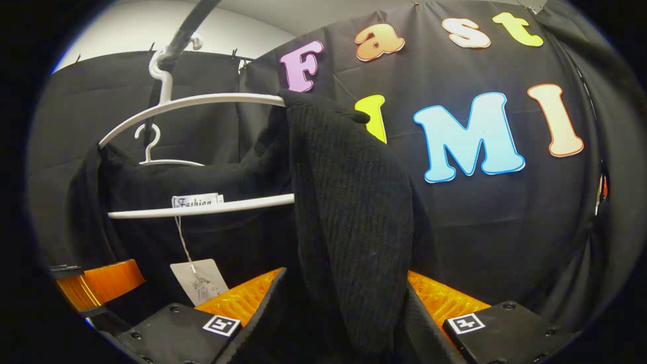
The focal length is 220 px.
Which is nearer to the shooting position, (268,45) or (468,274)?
(468,274)

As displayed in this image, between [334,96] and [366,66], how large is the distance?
20.6 centimetres

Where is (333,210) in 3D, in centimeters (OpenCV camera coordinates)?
(0.5, 1.7, 10.8)

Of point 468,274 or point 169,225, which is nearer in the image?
point 169,225

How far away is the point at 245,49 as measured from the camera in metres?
2.135

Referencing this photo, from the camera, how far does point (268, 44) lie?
98.42 inches

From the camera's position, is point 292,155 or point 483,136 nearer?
point 292,155

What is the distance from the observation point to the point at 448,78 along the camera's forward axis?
562mm

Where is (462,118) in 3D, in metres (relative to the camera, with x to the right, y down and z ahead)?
(0.444, -0.234, 0.547)

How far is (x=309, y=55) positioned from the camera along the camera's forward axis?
2.945 feet

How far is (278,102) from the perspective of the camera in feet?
0.461

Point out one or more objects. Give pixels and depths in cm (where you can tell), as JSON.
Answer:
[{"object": "hanger", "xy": [193, 102]}, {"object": "paper tag", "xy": [200, 282], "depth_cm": 15.6}]

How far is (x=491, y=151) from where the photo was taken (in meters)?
0.492

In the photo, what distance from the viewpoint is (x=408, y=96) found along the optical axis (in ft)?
2.144

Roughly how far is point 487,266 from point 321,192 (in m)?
0.717

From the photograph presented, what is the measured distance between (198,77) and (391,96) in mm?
1134

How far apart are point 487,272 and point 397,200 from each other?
0.699 m

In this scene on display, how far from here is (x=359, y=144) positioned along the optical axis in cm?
11.4
